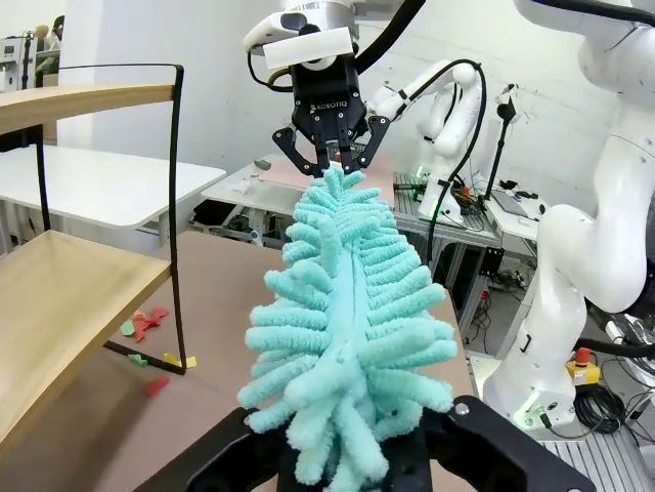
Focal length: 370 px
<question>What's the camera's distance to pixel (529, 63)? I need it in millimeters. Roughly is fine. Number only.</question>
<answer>2605</answer>
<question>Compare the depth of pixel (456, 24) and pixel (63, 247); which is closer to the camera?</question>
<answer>pixel (63, 247)</answer>
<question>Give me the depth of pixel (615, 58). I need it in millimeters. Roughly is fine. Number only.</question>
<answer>357</answer>
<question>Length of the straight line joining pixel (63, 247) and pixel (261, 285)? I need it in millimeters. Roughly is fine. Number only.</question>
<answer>361</answer>
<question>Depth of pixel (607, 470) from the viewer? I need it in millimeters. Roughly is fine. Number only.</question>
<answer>479</answer>
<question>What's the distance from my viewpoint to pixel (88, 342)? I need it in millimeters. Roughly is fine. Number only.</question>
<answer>239</answer>
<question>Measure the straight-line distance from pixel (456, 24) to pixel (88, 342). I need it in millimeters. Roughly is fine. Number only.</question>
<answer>3338</answer>
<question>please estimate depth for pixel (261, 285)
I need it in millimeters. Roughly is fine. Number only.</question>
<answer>655</answer>
